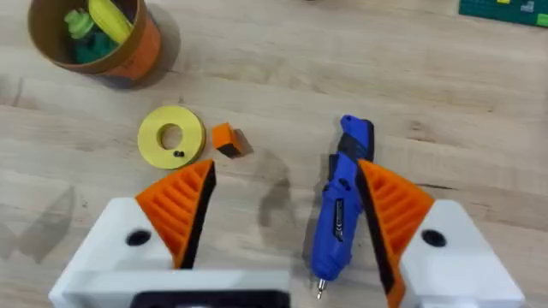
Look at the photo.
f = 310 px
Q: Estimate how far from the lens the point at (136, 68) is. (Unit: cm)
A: 41.0 centimetres
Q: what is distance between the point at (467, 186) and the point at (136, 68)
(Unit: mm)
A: 462 millimetres
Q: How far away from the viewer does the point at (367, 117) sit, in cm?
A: 43.3 centimetres
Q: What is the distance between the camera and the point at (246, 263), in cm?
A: 41.0 centimetres
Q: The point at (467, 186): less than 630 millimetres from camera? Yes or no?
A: Yes
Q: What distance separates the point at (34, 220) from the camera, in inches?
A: 17.0 inches
